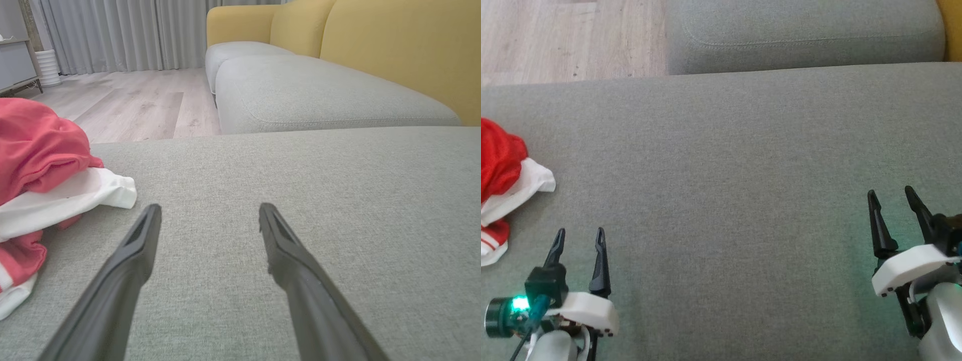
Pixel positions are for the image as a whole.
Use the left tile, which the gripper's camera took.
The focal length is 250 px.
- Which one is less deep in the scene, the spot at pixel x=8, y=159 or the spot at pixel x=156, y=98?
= spot at pixel x=8, y=159
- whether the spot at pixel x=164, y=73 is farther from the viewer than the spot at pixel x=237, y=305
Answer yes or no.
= yes
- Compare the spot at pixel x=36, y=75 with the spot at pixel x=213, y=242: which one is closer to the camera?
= spot at pixel x=213, y=242
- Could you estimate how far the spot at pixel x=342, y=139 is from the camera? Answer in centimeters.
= 37
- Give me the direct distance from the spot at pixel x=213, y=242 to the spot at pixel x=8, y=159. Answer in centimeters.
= 16
